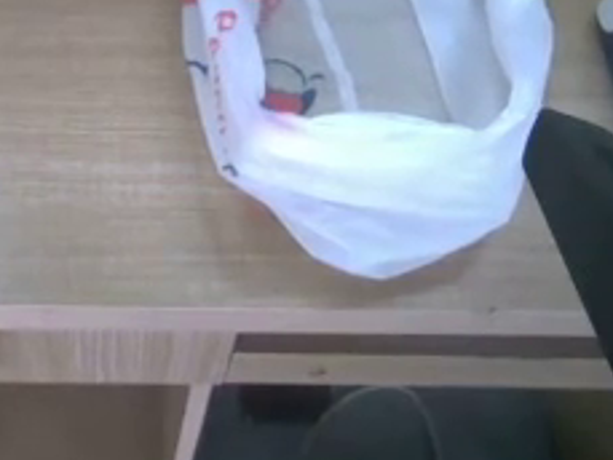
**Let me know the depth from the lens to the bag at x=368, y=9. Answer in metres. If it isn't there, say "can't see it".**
0.553

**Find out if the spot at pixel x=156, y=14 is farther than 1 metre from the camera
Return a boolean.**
false

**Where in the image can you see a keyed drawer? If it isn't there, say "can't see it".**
can't see it

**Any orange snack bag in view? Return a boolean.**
false

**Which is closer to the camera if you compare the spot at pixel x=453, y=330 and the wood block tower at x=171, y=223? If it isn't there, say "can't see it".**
can't see it

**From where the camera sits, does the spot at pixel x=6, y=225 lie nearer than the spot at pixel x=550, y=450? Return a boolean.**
true

